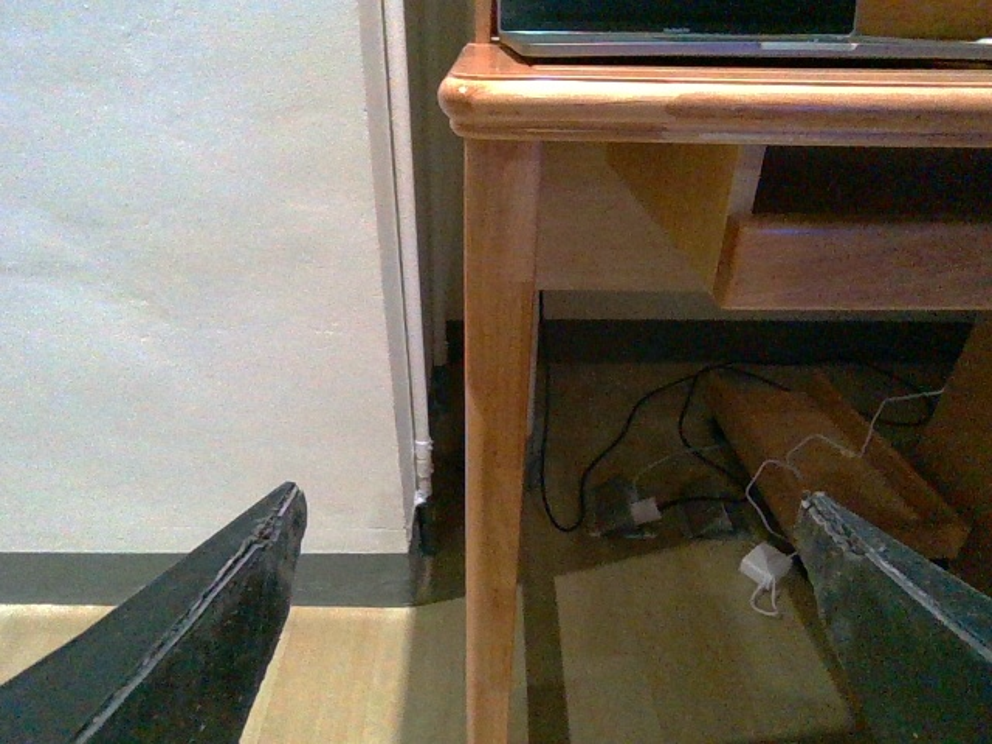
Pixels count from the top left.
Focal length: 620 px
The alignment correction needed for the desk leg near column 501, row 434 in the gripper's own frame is 0.5 cm left and 15.2 cm down.
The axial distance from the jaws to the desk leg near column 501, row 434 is 23.9 cm.
